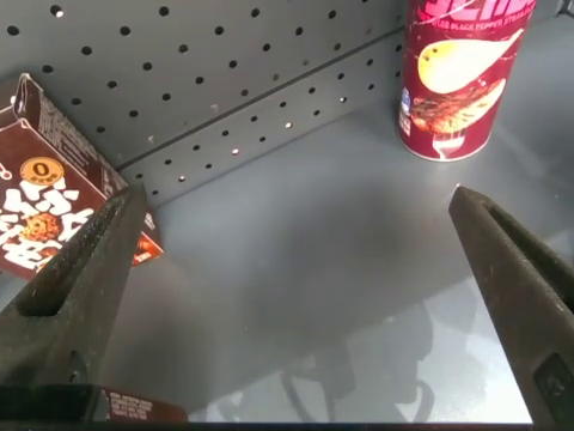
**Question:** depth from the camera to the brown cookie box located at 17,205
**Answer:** 21.5 cm

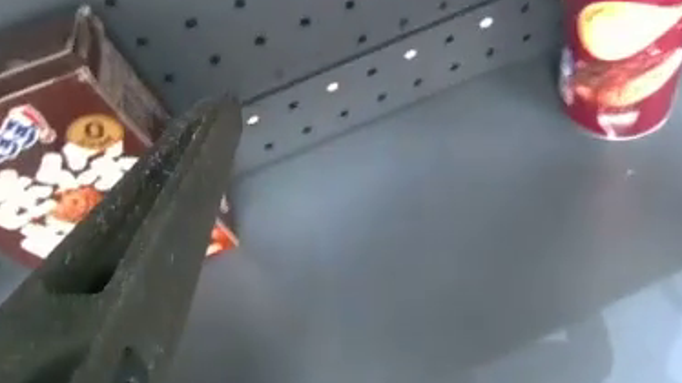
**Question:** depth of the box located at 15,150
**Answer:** 25.8 cm

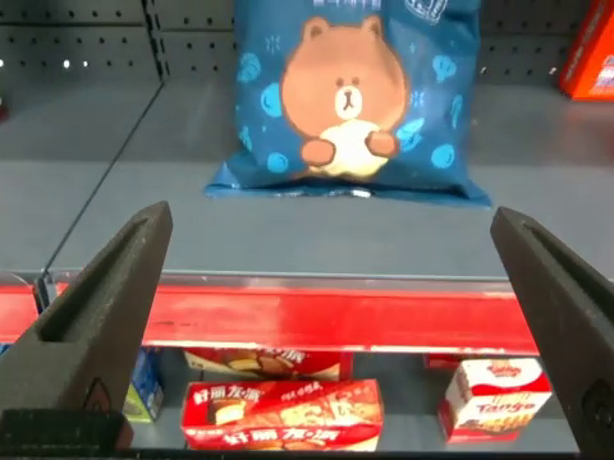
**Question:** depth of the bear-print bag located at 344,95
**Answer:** 27.2 cm

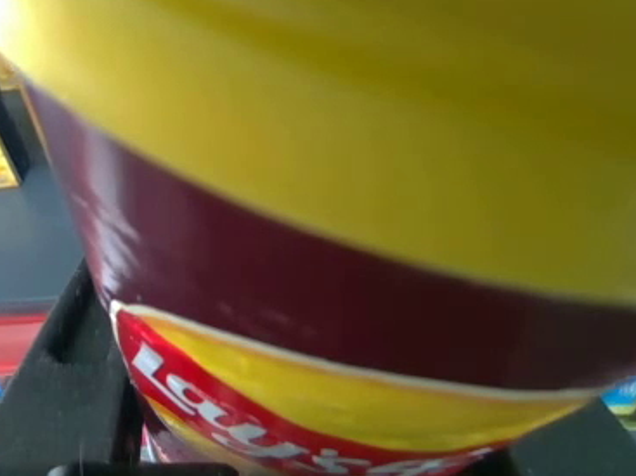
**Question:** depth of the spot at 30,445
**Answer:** 6.4 cm

